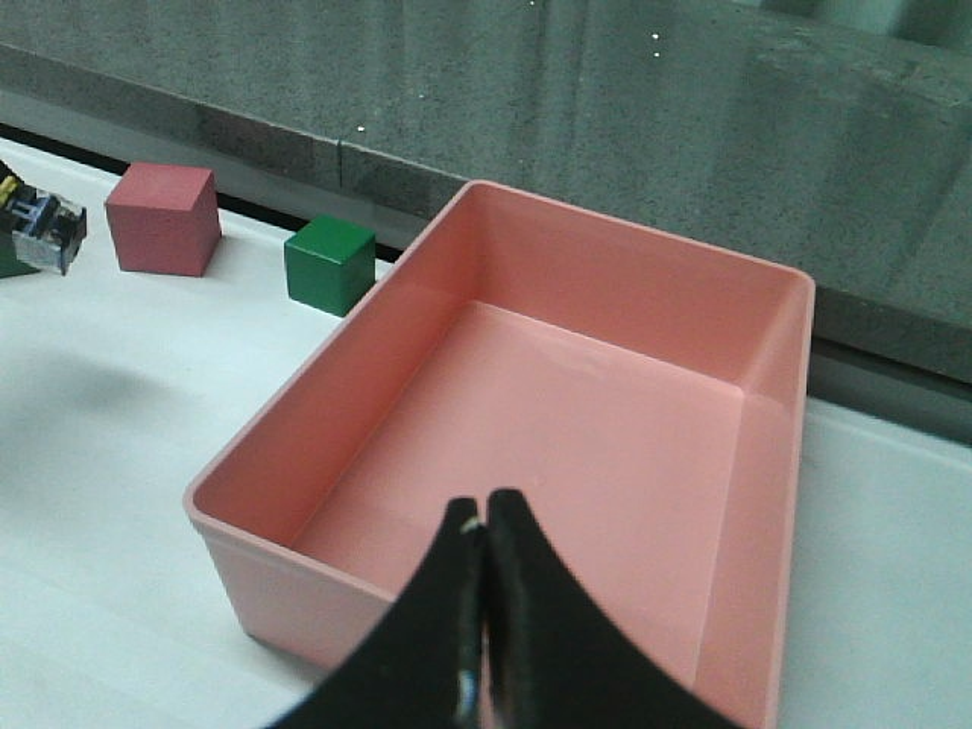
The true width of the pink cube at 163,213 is 81 millimeters.
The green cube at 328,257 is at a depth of 528 millimeters.
